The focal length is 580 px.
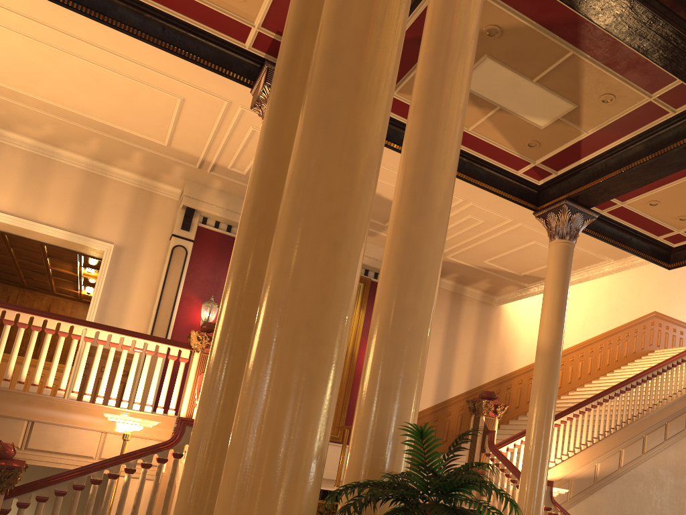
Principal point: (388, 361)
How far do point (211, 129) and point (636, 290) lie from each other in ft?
41.0

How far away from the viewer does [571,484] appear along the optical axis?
967 cm

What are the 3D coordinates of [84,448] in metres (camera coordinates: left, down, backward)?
(3.34, 0.95, -6.40)

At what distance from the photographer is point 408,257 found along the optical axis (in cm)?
323

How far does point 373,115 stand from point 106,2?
5.49 metres

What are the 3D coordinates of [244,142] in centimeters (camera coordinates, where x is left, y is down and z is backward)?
(219, -326, -868)

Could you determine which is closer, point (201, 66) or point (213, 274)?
point (201, 66)

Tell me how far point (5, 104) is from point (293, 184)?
9150 millimetres

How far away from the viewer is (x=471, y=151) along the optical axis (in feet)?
25.6

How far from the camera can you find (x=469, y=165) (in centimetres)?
799

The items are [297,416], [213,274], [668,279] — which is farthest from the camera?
[668,279]

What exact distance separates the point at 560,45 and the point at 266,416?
17.8 ft

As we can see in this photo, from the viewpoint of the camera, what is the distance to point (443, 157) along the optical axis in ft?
11.0

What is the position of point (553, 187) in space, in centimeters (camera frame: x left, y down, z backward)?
(-231, -247, -827)

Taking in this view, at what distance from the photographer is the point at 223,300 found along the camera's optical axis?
286 centimetres

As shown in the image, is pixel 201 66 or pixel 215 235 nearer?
pixel 201 66

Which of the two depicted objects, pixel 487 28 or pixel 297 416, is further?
pixel 487 28

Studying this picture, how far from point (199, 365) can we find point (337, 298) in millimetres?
5319

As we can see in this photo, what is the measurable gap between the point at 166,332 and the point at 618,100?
25.5 ft

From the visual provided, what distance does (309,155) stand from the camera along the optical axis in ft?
7.01

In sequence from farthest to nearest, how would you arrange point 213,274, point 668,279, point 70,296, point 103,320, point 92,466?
point 668,279, point 70,296, point 213,274, point 103,320, point 92,466

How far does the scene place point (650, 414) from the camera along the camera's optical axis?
1059 centimetres

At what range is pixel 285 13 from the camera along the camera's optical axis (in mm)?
5887
